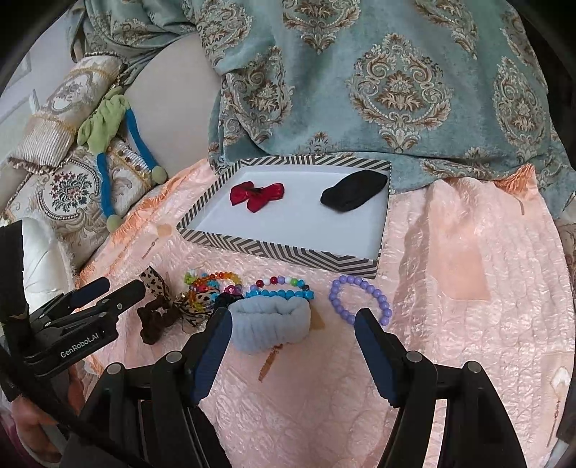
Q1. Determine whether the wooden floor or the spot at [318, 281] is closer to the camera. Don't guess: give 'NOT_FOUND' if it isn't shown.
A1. NOT_FOUND

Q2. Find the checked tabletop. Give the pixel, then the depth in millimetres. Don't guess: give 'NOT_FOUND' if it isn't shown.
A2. NOT_FOUND

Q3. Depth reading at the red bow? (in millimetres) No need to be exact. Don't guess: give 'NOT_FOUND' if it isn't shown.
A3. 390 mm

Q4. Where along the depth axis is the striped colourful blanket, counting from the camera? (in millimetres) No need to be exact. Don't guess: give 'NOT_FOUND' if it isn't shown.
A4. NOT_FOUND

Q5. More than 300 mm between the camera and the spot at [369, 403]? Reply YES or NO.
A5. NO

